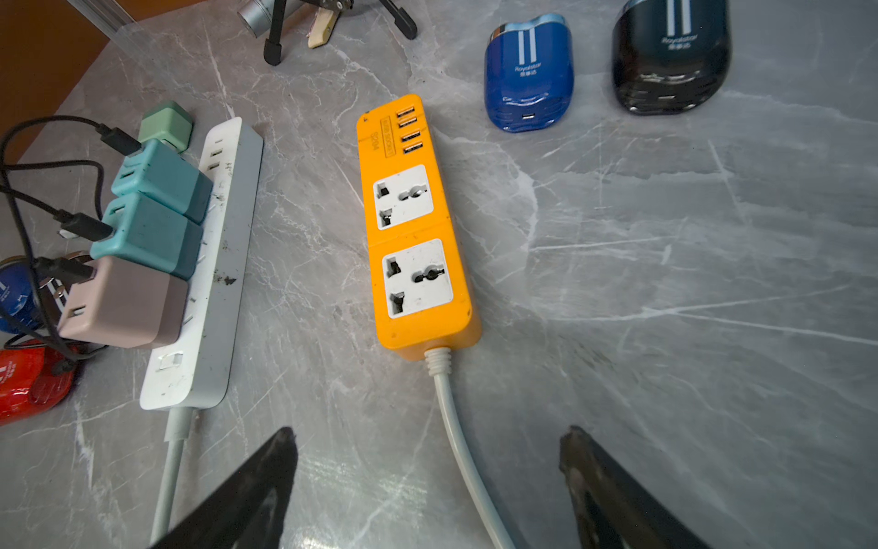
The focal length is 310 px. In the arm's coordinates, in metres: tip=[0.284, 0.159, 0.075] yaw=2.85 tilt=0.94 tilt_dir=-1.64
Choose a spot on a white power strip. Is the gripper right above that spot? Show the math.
White power strip: at (187, 370)
Where the gripper would land: (467, 437)
Gap right in the image ≈ -0.164 m
Gap up in the image ≈ 0.031 m
Image right, in the arm's axes = (cos(yaw), sin(yaw)) = (cos(2.85), sin(2.85)) = (-0.958, 0.287)
Image up, in the arm's axes = (-sin(yaw), cos(yaw)) = (-0.287, -0.958)
Move = gap right × image right + gap up × image up = -0.164 × (-0.958, 0.287) + 0.031 × (-0.287, -0.958) = (0.148, -0.077) m
Target = tip + move = (0.284, 0.159) + (0.148, -0.077) = (0.432, 0.082) m
Length of the move = √(0.148² + (-0.077)²) = 0.167 m
Lined up (within 0.02 m)? 0.167 ≥ 0.02, so no
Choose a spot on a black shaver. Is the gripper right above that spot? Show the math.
Black shaver: at (672, 40)
Where the gripper would land: (467, 437)
Gap right in the image ≈ 0.126 m
Gap up in the image ≈ 0.180 m
Image right, in the arm's axes = (cos(yaw), sin(yaw)) = (cos(2.85), sin(2.85)) = (-0.958, 0.287)
Image up, in the arm's axes = (-sin(yaw), cos(yaw)) = (-0.287, -0.958)
Move = gap right × image right + gap up × image up = 0.126 × (-0.958, 0.287) + 0.180 × (-0.287, -0.958) = (-0.172, -0.136) m
Target = tip + move = (0.284, 0.159) + (-0.172, -0.136) = (0.112, 0.023) m
Length of the move = √((-0.172)² + (-0.136)²) = 0.219 m
Lined up (within 0.02 m)? 0.219 ≥ 0.02, so no
